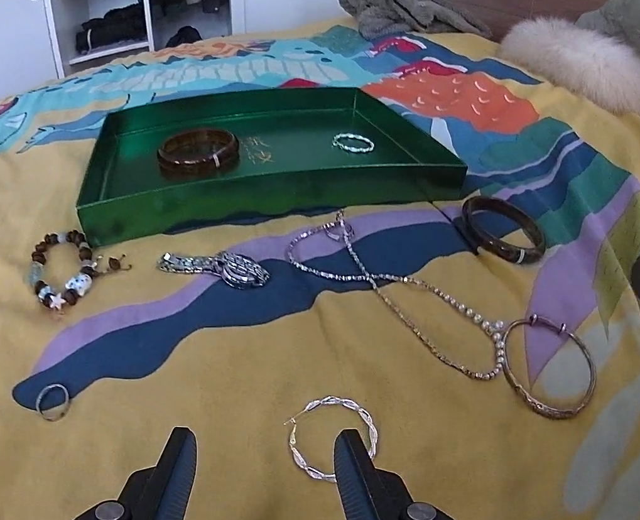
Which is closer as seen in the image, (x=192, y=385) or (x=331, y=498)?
(x=331, y=498)

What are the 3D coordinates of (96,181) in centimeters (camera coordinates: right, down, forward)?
(-17.7, -7.2, 27.5)

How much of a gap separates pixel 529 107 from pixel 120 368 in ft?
1.693

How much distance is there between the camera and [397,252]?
25.7 centimetres

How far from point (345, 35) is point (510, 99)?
1.924ft

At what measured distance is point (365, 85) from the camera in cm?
51.7

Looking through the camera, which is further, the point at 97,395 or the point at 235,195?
the point at 235,195

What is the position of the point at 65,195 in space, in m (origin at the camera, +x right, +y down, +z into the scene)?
(-0.220, -0.068, 0.287)

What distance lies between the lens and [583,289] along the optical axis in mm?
245

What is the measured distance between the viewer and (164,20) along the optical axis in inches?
53.77

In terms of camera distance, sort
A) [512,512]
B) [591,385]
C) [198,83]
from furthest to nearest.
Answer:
[198,83], [591,385], [512,512]

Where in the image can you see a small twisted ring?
[353, 142]

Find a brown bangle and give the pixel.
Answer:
(198, 152)

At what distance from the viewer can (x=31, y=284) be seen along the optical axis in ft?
0.686

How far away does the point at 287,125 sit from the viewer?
1.357 feet

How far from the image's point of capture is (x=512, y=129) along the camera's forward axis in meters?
0.406

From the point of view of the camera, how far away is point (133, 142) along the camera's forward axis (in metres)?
0.372

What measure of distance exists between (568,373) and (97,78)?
893 millimetres

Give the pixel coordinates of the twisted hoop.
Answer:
(322, 411)

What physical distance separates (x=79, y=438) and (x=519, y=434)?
0.215 m
